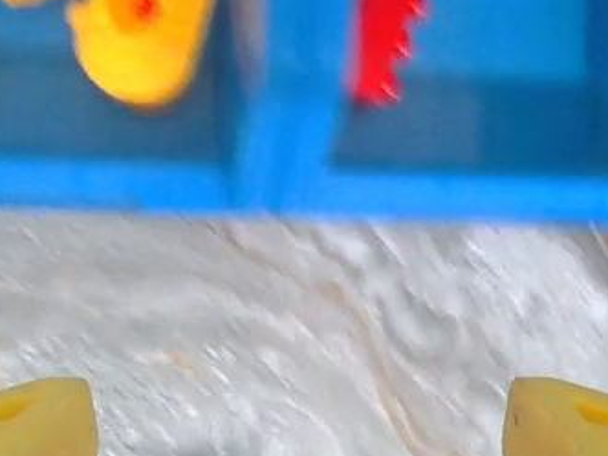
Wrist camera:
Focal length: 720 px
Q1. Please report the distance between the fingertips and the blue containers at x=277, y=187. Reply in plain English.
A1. The distance separating the blue containers at x=277, y=187 from the fingertips is 4.6 in.

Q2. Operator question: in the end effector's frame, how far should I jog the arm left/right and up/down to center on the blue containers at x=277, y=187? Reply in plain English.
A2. To center the blue containers at x=277, y=187 on the tool axis, the gripper moves 0.2 in left and 1.1 in down.

